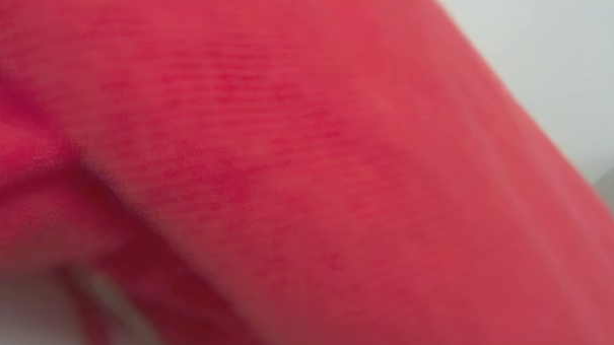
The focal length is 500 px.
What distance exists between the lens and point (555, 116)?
1.743ft

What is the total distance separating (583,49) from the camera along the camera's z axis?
1.611 ft

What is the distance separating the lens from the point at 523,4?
0.488 metres

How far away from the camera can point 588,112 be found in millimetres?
520

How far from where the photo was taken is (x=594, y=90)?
1.666ft

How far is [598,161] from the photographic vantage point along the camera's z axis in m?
0.542
